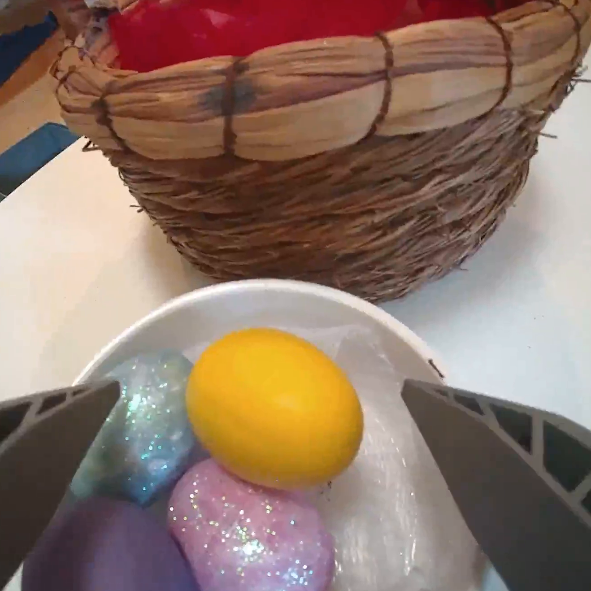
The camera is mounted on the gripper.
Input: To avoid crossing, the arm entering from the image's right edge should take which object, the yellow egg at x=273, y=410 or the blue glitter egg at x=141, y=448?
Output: The yellow egg
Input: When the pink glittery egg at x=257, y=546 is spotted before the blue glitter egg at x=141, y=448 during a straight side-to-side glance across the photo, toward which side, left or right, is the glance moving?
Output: Left
